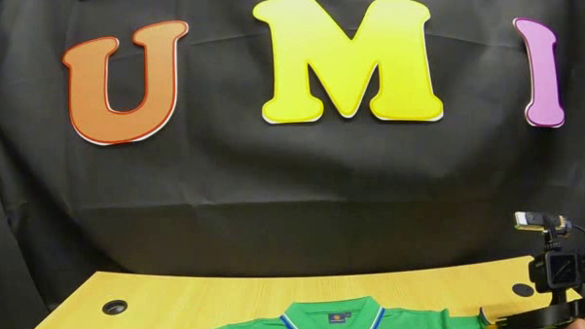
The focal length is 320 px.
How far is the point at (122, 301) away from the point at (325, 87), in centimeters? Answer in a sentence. The point at (122, 301) and the point at (325, 87) are 61.7 cm apart.
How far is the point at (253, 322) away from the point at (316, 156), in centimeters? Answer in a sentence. The point at (253, 322) and the point at (316, 156) are 35.1 cm apart.
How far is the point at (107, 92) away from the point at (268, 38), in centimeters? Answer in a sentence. The point at (107, 92) and the point at (268, 38) are 36.1 cm apart.
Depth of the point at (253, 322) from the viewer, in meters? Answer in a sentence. The camera is separated from the point at (253, 322) by 0.441 m.
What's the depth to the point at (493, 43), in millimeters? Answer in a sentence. From the lens, the point at (493, 43) is about 505 mm away.
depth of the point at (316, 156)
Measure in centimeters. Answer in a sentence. From where the picture was taken, the point at (316, 156) is about 57.4 cm away.
